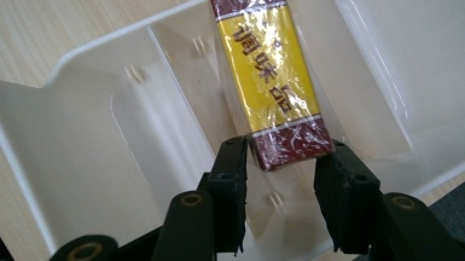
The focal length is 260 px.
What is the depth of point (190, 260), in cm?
5.1
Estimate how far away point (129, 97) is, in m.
0.190
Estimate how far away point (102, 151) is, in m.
0.168
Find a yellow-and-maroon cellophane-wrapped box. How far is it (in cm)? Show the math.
Position in the image: (289, 134)
Opposite edges: (234, 83), (305, 62)
Size in the image = √((305 − 234)² + (83 − 62)²) = 74 px
Real size ≈ 2.2 cm
Distance = focal length × real size / size in the image = 260 × 2.2 / 74 = 7.7 cm
